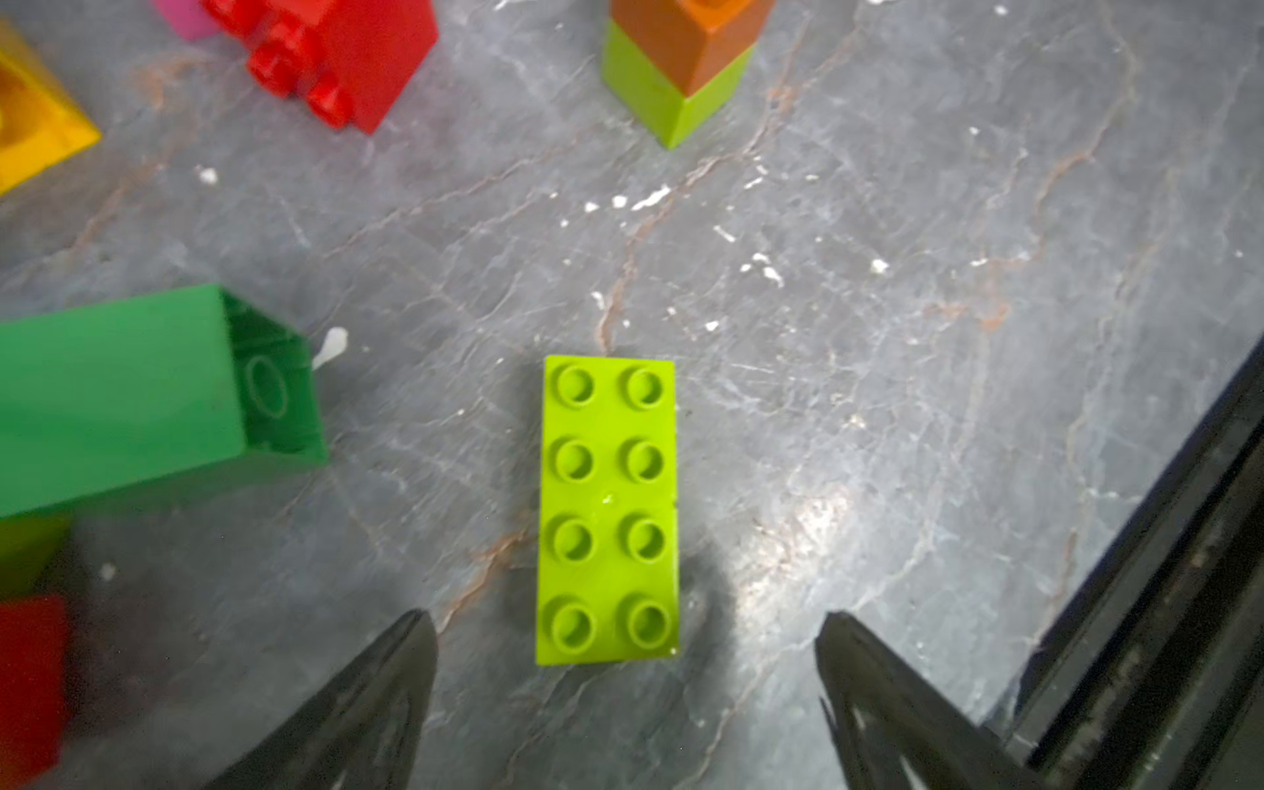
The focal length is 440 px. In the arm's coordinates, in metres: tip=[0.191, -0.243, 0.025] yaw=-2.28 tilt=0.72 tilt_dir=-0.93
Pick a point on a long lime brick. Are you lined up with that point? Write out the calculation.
Long lime brick: at (607, 509)
Where the gripper would land, going straight down: (628, 648)
Error right in the picture ≈ -0.005 m
Error up in the picture ≈ 0.027 m
Picture right, in the arm's axes = (cos(yaw), sin(yaw)) = (cos(-2.28), sin(-2.28)) = (-0.651, -0.759)
Picture up, in the arm's axes = (-sin(yaw), cos(yaw)) = (0.759, -0.651)
Move = error right × picture right + error up × picture up = -0.005 × (-0.651, -0.759) + 0.027 × (0.759, -0.651) = (0.024, -0.014) m
Goal = tip + move = (0.191, -0.243) + (0.024, -0.014) = (0.215, -0.257) m
Distance to move = √(0.024² + (-0.014)²) = 0.028 m
Lined up (within 0.02 m)? 0.028 ≥ 0.02, so no
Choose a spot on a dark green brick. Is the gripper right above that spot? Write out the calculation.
Dark green brick: at (137, 396)
Where the gripper would land, going straight down: (628, 648)
Error right in the picture ≈ -0.090 m
Error up in the picture ≈ 0.045 m
Picture right, in the arm's axes = (cos(yaw), sin(yaw)) = (cos(-2.28), sin(-2.28)) = (-0.651, -0.759)
Picture up, in the arm's axes = (-sin(yaw), cos(yaw)) = (0.759, -0.651)
Move = error right × picture right + error up × picture up = -0.090 × (-0.651, -0.759) + 0.045 × (0.759, -0.651) = (0.093, 0.039) m
Goal = tip + move = (0.191, -0.243) + (0.093, 0.039) = (0.284, -0.204) m
Distance to move = √(0.093² + 0.039²) = 0.101 m
Lined up (within 0.02 m)? 0.101 ≥ 0.02, so no
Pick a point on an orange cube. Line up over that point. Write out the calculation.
Orange cube: at (690, 26)
Where the gripper would land, going straight down: (628, 648)
Error right in the picture ≈ 0.011 m
Error up in the picture ≈ 0.133 m
Picture right, in the arm's axes = (cos(yaw), sin(yaw)) = (cos(-2.28), sin(-2.28)) = (-0.651, -0.759)
Picture up, in the arm's axes = (-sin(yaw), cos(yaw)) = (0.759, -0.651)
Move = error right × picture right + error up × picture up = 0.011 × (-0.651, -0.759) + 0.133 × (0.759, -0.651) = (0.094, -0.095) m
Goal = tip + move = (0.191, -0.243) + (0.094, -0.095) = (0.285, -0.338) m
Distance to move = √(0.094² + (-0.095)²) = 0.134 m
Lined up already (within 0.02 m)? 0.134 ≥ 0.02, so no
